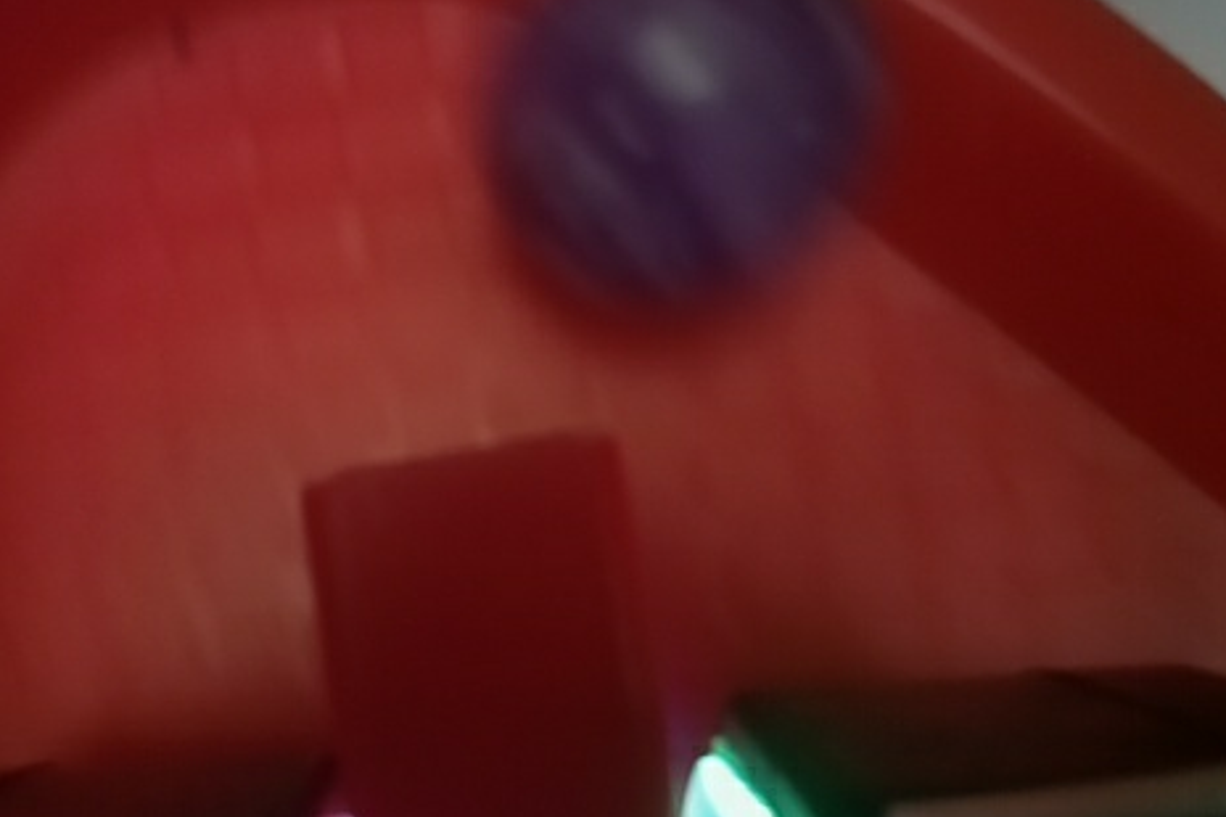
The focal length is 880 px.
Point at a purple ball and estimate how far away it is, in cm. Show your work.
Position in the image: (619, 162)
Edges: (542, 0), (821, 210)
Apparent size = √((821 - 542)² + (210 - 0)²) = 349 px
Actual size ≈ 3.0 cm
Depth = focal length × actual size / apparent size = 880 × 3.0 / 349 = 7.6 cm
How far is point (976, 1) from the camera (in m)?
0.059
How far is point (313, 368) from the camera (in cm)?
7.4
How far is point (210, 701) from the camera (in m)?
0.071
